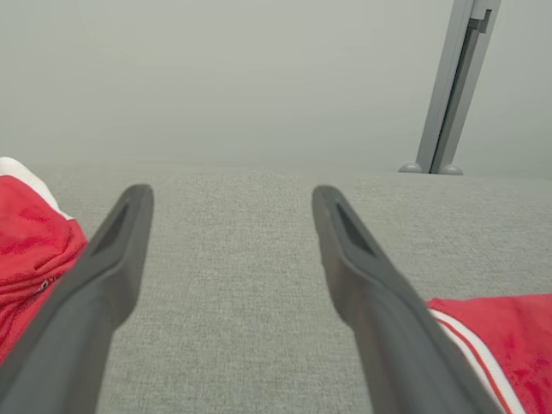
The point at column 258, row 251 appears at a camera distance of 31.7 cm.
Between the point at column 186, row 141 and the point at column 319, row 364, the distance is 57.3 cm.
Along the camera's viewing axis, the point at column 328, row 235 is 9.2 cm out.
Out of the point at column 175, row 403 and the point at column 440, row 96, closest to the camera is the point at column 175, row 403.
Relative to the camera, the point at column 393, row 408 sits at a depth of 6.5 cm.
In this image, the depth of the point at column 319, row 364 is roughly 23.7 cm.
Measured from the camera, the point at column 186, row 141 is 74.1 cm away.
